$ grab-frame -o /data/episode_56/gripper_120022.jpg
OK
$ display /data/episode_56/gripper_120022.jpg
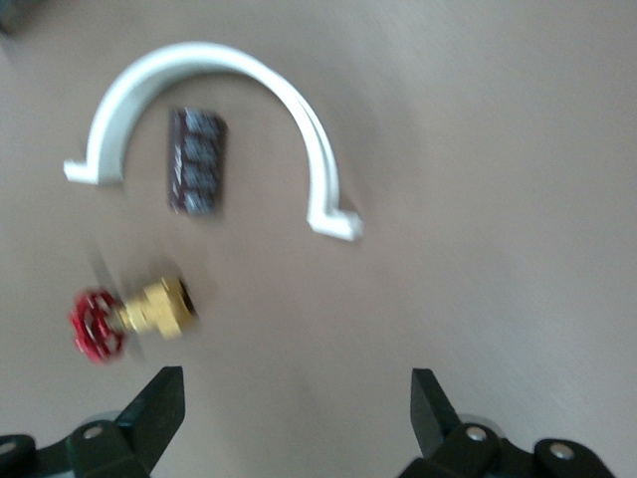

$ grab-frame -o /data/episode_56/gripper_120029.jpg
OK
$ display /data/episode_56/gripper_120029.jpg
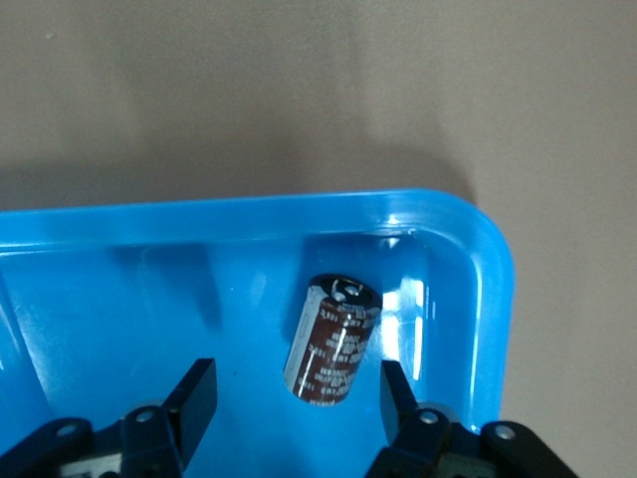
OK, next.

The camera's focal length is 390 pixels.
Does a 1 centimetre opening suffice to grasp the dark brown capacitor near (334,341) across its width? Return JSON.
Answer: {"estimate": false}
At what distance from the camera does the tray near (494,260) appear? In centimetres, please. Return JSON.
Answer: {"estimate_cm": 12.8}
